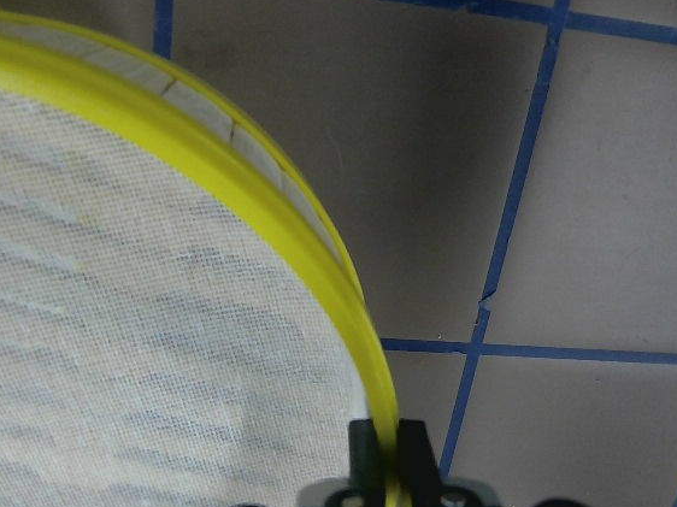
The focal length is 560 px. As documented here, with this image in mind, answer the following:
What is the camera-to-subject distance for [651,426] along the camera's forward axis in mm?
480

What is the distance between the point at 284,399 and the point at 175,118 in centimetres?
10.3

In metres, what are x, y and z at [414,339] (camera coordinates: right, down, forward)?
(0.058, 0.065, 0.423)

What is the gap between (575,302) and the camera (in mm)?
425

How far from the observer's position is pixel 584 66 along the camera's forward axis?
1.172 ft

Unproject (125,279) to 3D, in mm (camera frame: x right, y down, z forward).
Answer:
(-64, 8, 170)

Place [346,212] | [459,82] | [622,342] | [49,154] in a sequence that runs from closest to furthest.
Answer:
[49,154] < [459,82] < [346,212] < [622,342]

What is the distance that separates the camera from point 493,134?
368 mm

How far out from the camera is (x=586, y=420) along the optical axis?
471 millimetres

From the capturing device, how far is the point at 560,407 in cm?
46.2

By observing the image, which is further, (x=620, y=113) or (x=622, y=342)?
(x=622, y=342)

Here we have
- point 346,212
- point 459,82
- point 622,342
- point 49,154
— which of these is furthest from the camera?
point 622,342

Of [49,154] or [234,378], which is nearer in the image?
[49,154]

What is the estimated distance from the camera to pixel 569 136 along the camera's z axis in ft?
1.228

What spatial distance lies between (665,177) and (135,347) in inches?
14.71

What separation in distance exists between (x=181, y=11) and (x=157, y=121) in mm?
242

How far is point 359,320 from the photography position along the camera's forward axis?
5.46 inches

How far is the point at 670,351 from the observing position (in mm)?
450

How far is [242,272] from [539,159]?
0.906 feet

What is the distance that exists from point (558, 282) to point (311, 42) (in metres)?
0.247

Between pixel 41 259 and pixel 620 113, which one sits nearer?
pixel 41 259

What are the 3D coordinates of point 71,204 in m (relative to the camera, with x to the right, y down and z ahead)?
(-0.076, -0.014, 0.160)

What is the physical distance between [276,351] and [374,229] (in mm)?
218
